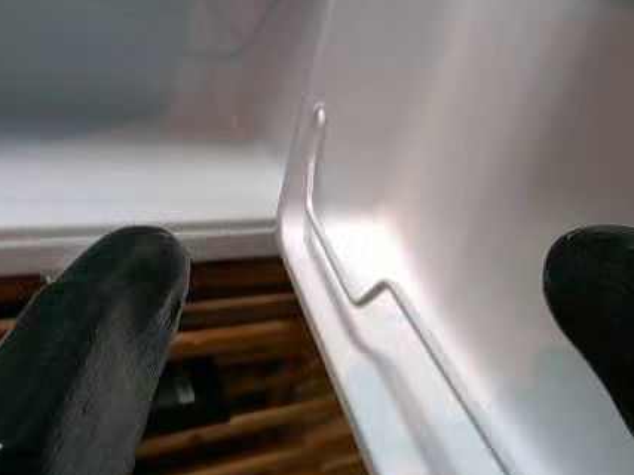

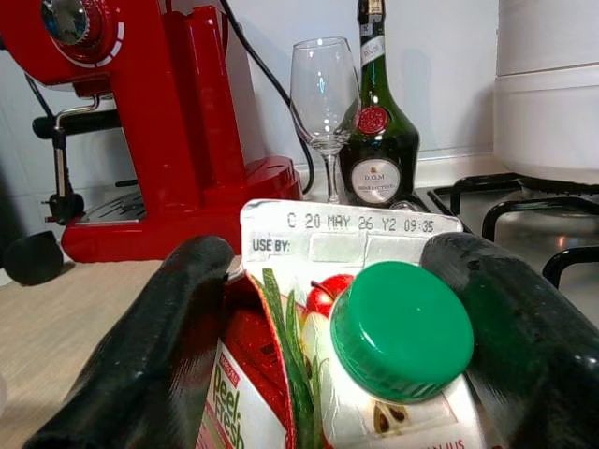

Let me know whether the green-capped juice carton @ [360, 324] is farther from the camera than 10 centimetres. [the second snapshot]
nope
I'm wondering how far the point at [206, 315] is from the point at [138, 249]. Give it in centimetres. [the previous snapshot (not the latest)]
approximately 35.5 centimetres
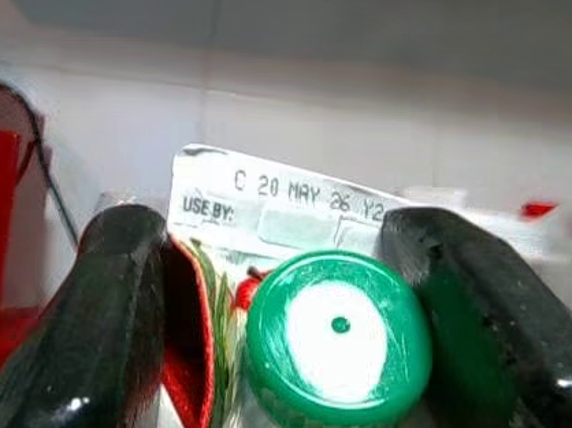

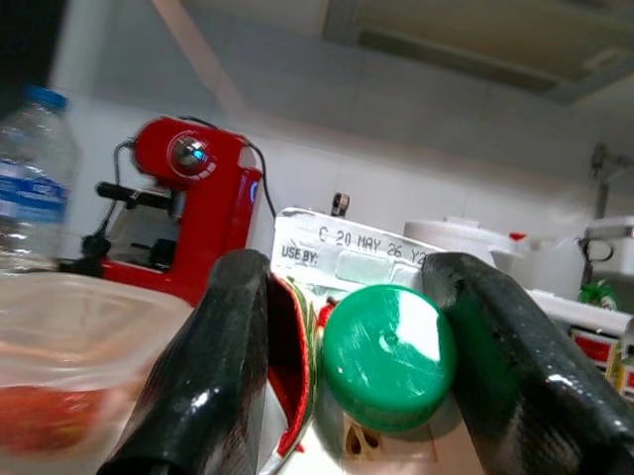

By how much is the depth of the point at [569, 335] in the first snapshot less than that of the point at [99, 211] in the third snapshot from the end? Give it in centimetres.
36.4 centimetres
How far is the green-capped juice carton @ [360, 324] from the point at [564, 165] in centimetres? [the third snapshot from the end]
approximately 32.3 centimetres
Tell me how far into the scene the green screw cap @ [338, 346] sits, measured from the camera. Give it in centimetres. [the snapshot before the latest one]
approximately 8.0 centimetres
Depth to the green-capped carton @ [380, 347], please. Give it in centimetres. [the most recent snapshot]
approximately 7.4 centimetres
